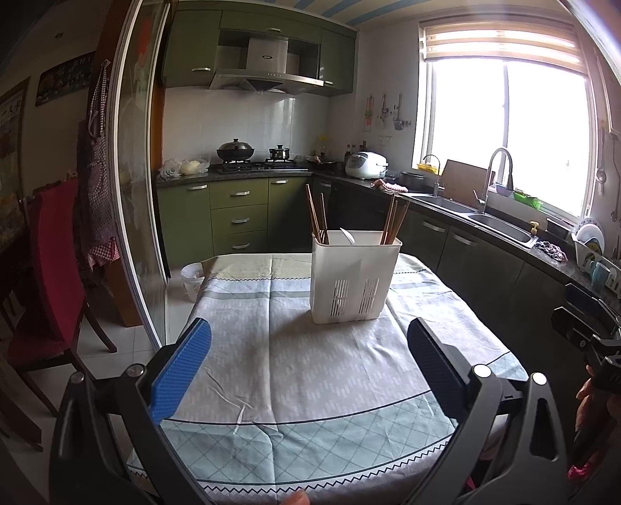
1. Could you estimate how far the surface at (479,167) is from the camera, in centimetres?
From the lens, the surface at (479,167) is about 119.1 centimetres away.
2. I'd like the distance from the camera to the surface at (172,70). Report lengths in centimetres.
The surface at (172,70) sits 117.1 centimetres from the camera.
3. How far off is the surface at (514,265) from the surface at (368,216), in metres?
Straight-line distance, the surface at (368,216) to the surface at (514,265): 0.934 metres.
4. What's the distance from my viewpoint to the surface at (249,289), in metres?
From the viewpoint of this photo, the surface at (249,289) is 0.506 metres away.
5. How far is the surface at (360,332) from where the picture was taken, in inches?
From the viewpoint of this photo, the surface at (360,332) is 16.0 inches away.
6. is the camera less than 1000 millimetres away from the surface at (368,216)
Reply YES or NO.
NO
